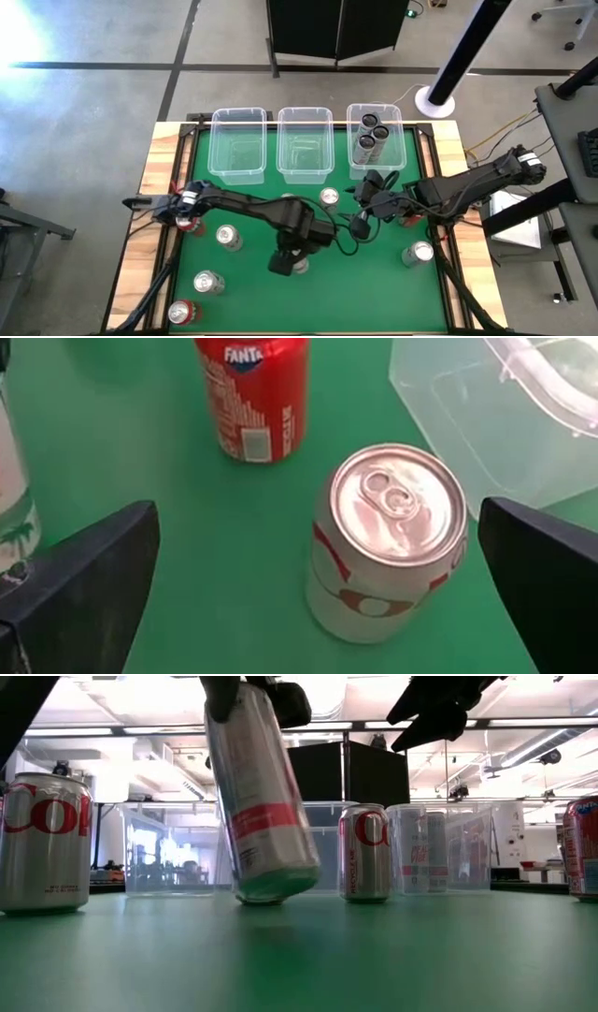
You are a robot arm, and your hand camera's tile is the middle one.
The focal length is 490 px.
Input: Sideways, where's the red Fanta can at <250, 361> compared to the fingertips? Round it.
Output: Compared with the fingertips, the red Fanta can at <250, 361> sits off to the side by 3 cm left.
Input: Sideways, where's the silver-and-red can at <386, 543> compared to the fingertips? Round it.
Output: Compared with the fingertips, the silver-and-red can at <386, 543> sits off to the side by 3 cm right.
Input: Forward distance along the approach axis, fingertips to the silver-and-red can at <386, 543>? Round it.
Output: Along the gripper's pointing direction, the silver-and-red can at <386, 543> lies ahead of the fingertips by 7 cm.
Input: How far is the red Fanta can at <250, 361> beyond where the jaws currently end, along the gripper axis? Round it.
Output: In the pointing direction, the distance still to close between the jaws and the red Fanta can at <250, 361> is 16 cm.
